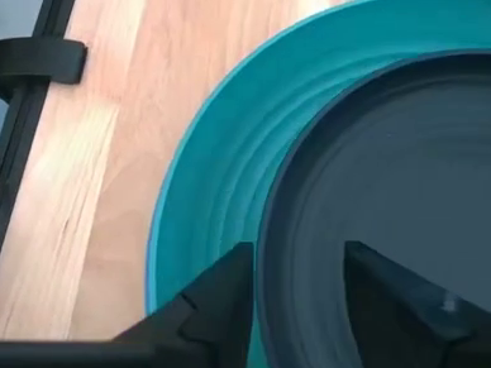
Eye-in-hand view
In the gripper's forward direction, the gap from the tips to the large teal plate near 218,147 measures 8.4 cm.
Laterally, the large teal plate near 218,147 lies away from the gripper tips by 2.8 cm to the left.
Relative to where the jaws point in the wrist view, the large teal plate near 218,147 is 0.8 cm up.
